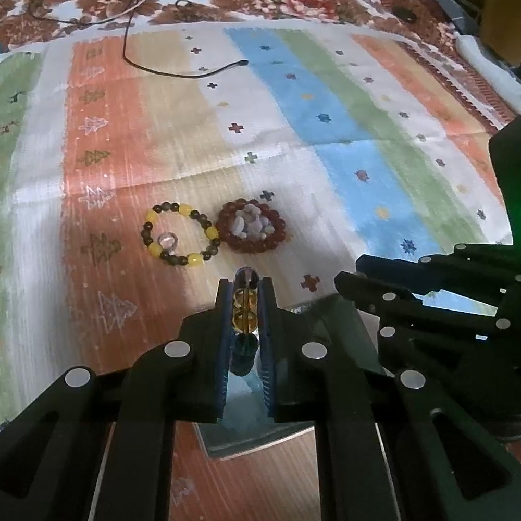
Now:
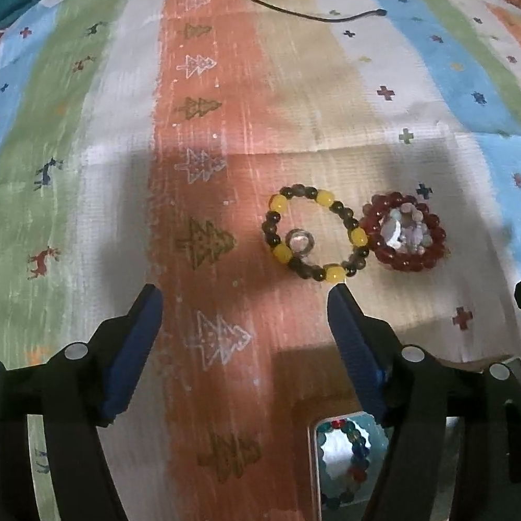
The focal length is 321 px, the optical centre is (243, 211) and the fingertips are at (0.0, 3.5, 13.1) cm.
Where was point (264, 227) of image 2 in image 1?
[142, 234]
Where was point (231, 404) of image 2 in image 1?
[127, 355]
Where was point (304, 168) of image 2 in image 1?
[170, 191]
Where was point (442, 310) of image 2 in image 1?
[287, 277]
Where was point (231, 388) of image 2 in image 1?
[126, 344]
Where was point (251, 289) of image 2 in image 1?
[135, 275]
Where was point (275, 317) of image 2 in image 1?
[153, 292]
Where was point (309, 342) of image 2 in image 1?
[179, 307]
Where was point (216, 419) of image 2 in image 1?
[118, 366]
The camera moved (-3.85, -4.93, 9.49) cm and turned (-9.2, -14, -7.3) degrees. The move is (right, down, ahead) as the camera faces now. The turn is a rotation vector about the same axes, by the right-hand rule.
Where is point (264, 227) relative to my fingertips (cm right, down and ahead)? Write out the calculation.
Same point in image 1: (142, 234)
Lens distortion: small
With the camera's turn undone = (142, 234) rotated by (9.2, 14, 7.3) degrees = (225, 175)
Disparity in y = 175 - 227 = -52 px
Pixels from centre = 175 - 211 = -36 px
Depth = (focal length * move down - pixels from centre * move ahead) / disparity = (321 * (-4.93) - (-36) * 9.49) / (-52) = (-1582.53 - (-341.64)) / (-52) = -1240.89 / (-52) = 23.9 cm
Right of the camera = (x - centre x) * depth / focal length = (264 - 243) * 23.9 / 321 = 1.6 cm
Down from the camera = (y - centre y) * depth / focal length = (227 - 211) * 23.9 / 321 = 1.2 cm
From the fingertips = (right, down, depth) - fingertips = (1.6, 1.2, 23.9) - (0.0, 3.5, 13.1) = (1.6, -2.3, 10.8) cm
Between the fingers? no
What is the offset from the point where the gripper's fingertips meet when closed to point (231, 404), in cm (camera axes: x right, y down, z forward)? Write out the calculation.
Same point in image 1: (127, 355)
Lens distortion: significant, but it mostly cancels in the depth
With the camera's turn undone = (127, 355) rotated by (9.2, 14, 7.3) degrees = (201, 281)
Disparity in y = 281 - 404 = -123 px
Pixels from centre = 281 - 211 = 70 px
Depth = (focal length * move down - pixels from centre * move ahead) / disparity = (321 * (-4.93) - 70 * 9.49) / (-123) = (-1582.53 - 664.3) / (-123) = -2246.83 / (-123) = 18.3 cm
Right of the camera: about -0.8 cm
Down from the camera: about 12.6 cm
From the fingertips = (right, down, depth) - fingertips = (-0.8, 12.6, 18.3) - (0.0, 3.5, 13.1) = (-0.8, 9.1, 5.2) cm
Between the fingers? no
